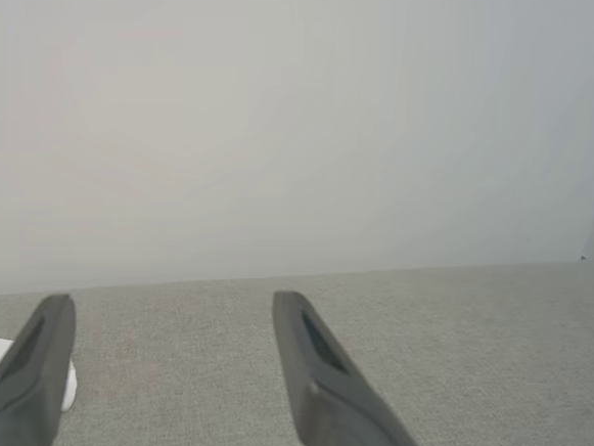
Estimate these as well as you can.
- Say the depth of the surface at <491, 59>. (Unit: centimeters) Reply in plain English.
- The surface at <491, 59> lies at roughly 71.1 cm from the camera.
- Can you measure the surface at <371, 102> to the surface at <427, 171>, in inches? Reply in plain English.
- The straight-line distance between the surface at <371, 102> and the surface at <427, 171> is 5.2 in.
